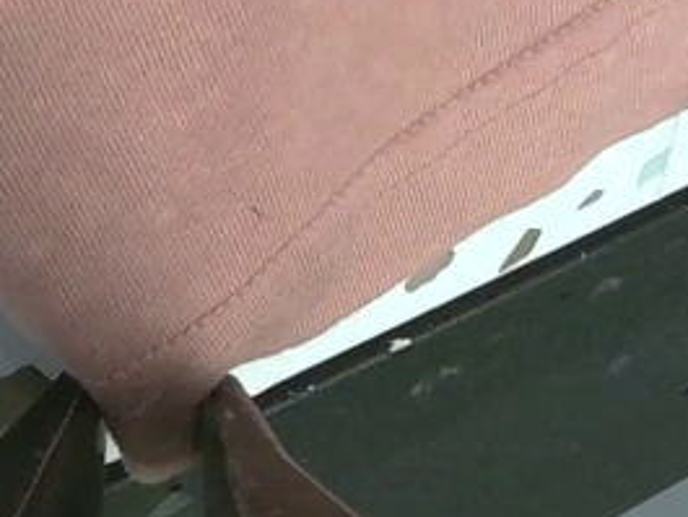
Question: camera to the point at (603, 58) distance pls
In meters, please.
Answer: Around 0.147 m.

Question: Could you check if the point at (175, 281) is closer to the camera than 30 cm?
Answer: yes

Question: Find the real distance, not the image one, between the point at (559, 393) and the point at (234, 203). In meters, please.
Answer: Around 0.114 m, point to point.

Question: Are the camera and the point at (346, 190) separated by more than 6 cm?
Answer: yes

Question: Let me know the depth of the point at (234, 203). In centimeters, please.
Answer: Estimated at 12.9 cm.

